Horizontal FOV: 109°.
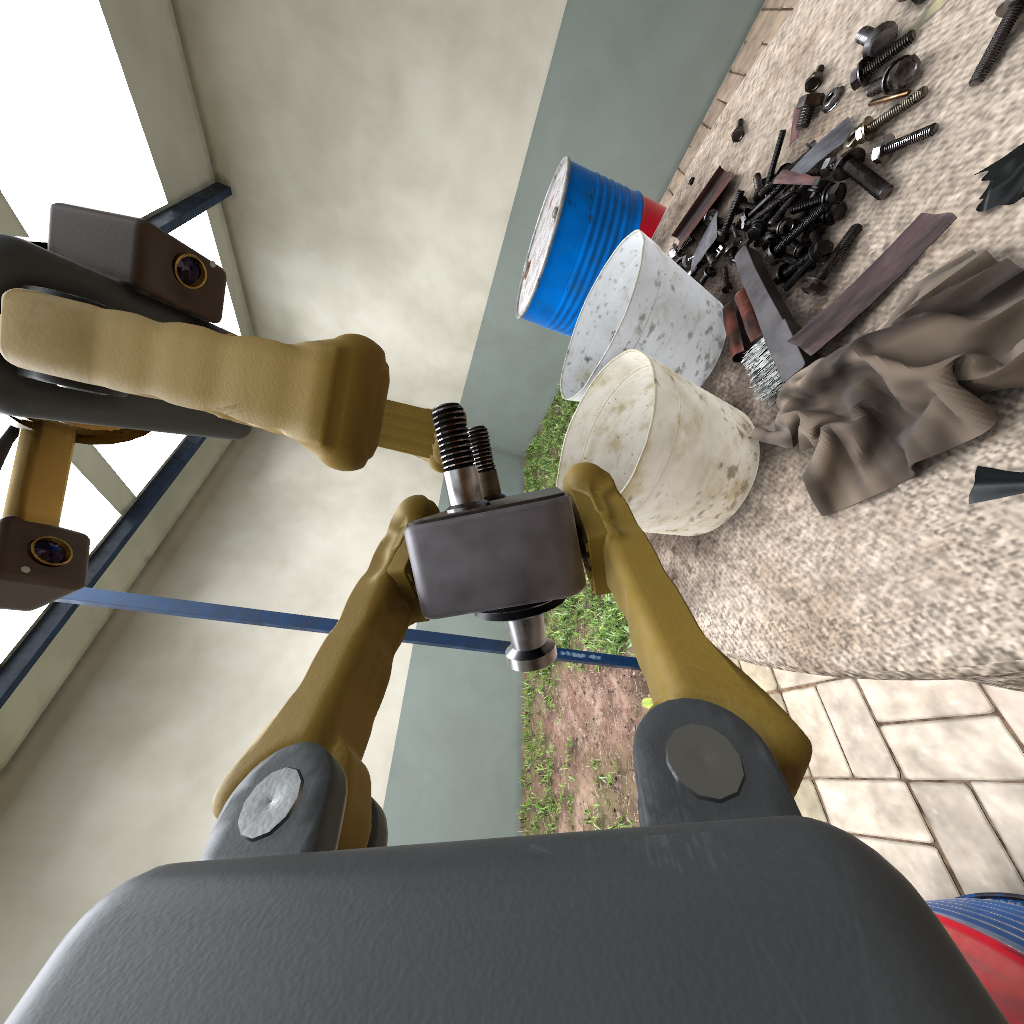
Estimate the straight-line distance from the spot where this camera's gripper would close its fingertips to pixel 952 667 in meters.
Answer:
0.208

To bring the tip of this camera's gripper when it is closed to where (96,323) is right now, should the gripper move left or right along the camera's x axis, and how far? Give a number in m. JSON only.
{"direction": "left", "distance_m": 0.100}

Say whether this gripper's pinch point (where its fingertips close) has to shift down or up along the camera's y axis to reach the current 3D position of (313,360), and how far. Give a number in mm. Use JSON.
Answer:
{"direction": "up", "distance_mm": 34}

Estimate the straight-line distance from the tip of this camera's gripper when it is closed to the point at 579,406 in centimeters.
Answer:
25.2

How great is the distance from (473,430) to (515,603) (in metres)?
0.080

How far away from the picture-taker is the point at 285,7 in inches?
74.44

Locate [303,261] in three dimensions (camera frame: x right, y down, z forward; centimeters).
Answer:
(-163.3, -196.1, 283.5)

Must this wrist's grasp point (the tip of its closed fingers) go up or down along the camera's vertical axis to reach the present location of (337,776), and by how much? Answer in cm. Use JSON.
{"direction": "down", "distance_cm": 4.2}

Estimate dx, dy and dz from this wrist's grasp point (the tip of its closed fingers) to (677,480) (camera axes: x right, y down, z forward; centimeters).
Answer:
(11.6, -2.3, 11.3)

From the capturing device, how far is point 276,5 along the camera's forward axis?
1.886 meters

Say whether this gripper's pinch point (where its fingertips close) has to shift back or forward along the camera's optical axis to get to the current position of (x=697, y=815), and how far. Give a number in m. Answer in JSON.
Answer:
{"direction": "back", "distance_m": 0.092}

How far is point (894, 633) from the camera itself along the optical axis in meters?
0.178

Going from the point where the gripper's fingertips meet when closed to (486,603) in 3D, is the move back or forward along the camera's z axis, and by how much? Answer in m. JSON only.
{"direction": "back", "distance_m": 0.042}

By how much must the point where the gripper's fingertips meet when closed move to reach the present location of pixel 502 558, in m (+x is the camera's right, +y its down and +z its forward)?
(0.000, 0.011, -0.043)

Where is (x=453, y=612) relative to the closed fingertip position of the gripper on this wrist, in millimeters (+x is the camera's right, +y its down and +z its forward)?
(-13, 25, -40)

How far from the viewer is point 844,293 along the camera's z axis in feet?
0.756

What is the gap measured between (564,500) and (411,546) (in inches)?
1.64

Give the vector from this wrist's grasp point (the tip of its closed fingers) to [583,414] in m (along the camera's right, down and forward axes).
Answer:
(0.074, -0.098, 0.224)

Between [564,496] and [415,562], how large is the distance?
43mm

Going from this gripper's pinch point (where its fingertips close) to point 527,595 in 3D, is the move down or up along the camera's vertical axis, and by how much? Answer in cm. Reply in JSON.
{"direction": "down", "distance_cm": 2.0}
